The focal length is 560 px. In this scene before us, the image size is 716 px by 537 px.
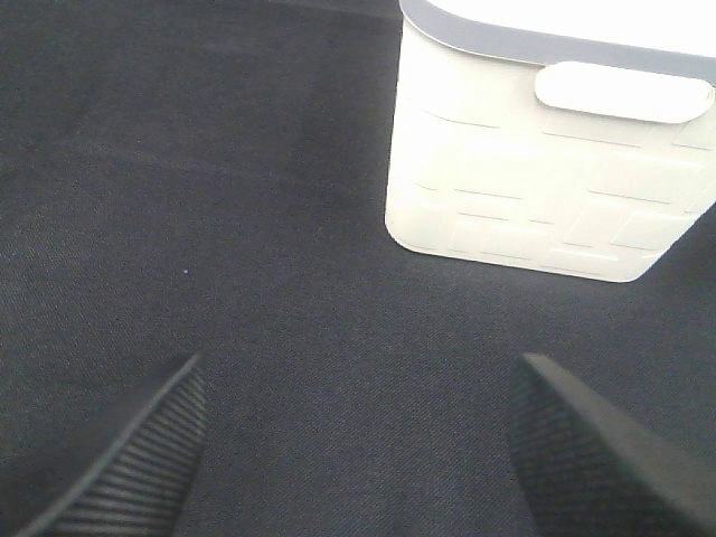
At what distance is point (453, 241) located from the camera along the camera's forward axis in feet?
1.392

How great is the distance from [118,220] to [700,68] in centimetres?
40.3

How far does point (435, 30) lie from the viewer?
286mm

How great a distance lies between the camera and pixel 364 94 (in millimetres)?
582

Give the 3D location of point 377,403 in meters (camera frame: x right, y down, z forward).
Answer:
(0.013, 0.102, 0.370)

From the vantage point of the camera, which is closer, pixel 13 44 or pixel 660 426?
pixel 660 426

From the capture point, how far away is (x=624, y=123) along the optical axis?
309 millimetres

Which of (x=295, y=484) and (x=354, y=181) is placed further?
(x=354, y=181)

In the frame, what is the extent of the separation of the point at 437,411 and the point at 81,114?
414mm

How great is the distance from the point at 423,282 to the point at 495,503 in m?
0.163

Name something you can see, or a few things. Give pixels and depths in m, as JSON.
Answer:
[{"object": "white bin", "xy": [526, 168], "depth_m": 0.349}]

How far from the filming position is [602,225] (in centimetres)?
38.4

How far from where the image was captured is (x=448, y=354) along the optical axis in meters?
0.398

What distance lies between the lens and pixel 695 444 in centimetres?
37.0

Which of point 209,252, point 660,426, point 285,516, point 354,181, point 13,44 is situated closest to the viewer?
point 285,516

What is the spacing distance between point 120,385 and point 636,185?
34.8cm

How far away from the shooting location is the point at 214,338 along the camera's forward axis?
0.390 meters

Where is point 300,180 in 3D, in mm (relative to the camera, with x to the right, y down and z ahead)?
(-51, -61, 494)
